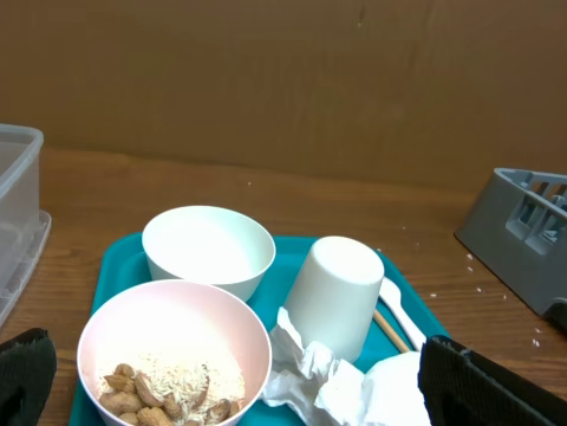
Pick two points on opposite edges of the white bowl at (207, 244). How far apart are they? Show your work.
True size: about 11.7 cm
Edge pixels: (143, 233), (270, 262)
Size in pixels = sqrt((270 - 143)^2 + (262 - 233)^2) = 130 px
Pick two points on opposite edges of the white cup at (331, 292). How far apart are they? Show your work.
True size: about 6.0 cm
Edge pixels: (296, 280), (373, 308)
Size in pixels = sqrt((373 - 296)^2 + (308 - 280)^2) = 82 px
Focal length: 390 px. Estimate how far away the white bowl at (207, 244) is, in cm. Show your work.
Distance = focal length * true size / size in pixels = 390 * 11.7 / 130 = 35.1 cm
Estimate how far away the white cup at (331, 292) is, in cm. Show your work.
Distance = focal length * true size / size in pixels = 390 * 6.0 / 82 = 28.5 cm
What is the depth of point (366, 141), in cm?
62.6
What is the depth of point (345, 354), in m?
0.29
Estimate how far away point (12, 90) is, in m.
0.53
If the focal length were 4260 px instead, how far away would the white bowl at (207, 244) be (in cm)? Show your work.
Distance = focal length * true size / size in pixels = 4260 * 11.7 / 130 = 383.4 cm
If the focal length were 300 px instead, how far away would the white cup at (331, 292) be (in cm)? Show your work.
Distance = focal length * true size / size in pixels = 300 * 6.0 / 82 = 22.0 cm
